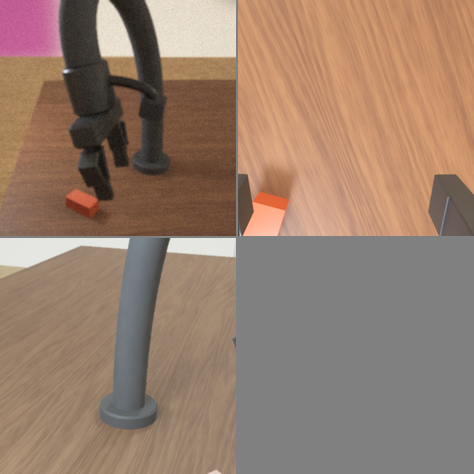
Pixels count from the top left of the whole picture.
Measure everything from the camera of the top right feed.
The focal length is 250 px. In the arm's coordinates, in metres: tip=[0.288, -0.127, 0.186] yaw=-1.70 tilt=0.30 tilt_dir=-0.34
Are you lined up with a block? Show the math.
Block: at (265, 219)
Going straight down, the gripper lands at: (333, 141)
Gap right in the picture ~ -0.062 m
Gap up in the picture ~ -0.067 m
Picture right, in the arm's axes = (cos(yaw), sin(yaw)) = (cos(-1.70), sin(-1.70)) = (-0.129, -0.992)
Picture up, in the arm's axes = (-sin(yaw), cos(yaw)) = (0.992, -0.129)
Move = gap right * picture right + gap up * picture up = -0.062 * (-0.129, -0.992) + (-0.067) * (0.992, -0.129) = (-0.058, 0.070) m
Target = tip + move = (0.288, -0.127) + (-0.058, 0.070) = (0.230, -0.057) m
Length of the move = sqrt((-0.058)**2 + 0.070**2) = 0.091 m
Lined up (within 0.02 m)? 0.091 >= 0.02, so no
